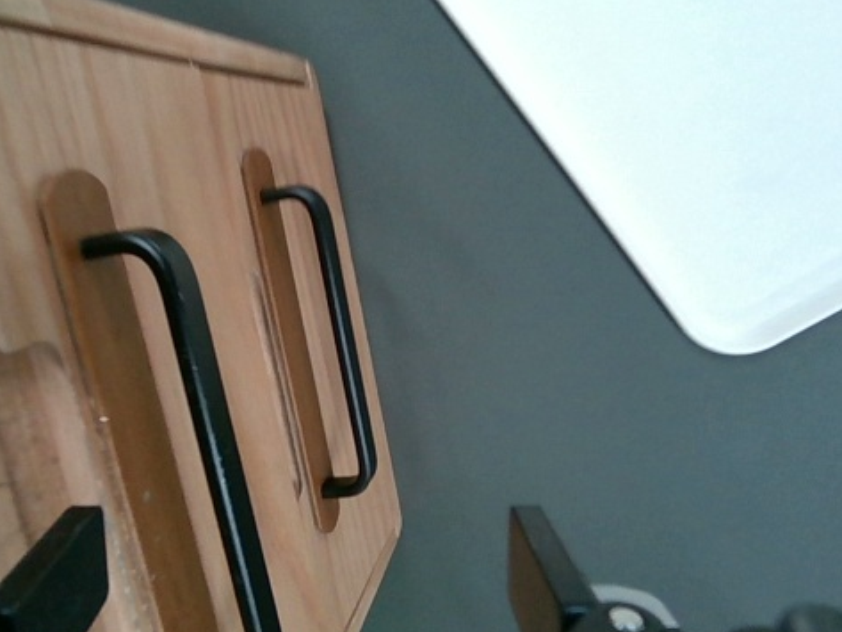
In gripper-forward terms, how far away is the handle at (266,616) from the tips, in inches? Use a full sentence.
Depth-wise, along the approach, the handle at (266,616) lies in front of the fingers by 2.3 inches.
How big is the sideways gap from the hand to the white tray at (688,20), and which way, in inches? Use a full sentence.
For the fingers to line up with the white tray at (688,20), the hand should shift 7.9 inches to the right.
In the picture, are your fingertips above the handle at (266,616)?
Yes.
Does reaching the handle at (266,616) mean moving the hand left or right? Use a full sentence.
For alignment with the handle at (266,616), the direction of travel is left.
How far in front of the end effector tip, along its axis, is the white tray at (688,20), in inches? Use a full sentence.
Along where the gripper points, the separation between its tips and the white tray at (688,20) is 9.9 inches.
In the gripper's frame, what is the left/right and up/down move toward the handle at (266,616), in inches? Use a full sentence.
To line the gripper up with the handle at (266,616) in its own frame, it should move 0.6 inches to the left and 2.5 inches down.
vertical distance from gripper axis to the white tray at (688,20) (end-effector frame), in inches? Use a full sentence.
The up/down move of the end effector in its own frame that lines it up with the white tray at (688,20) is 6.7 inches up.
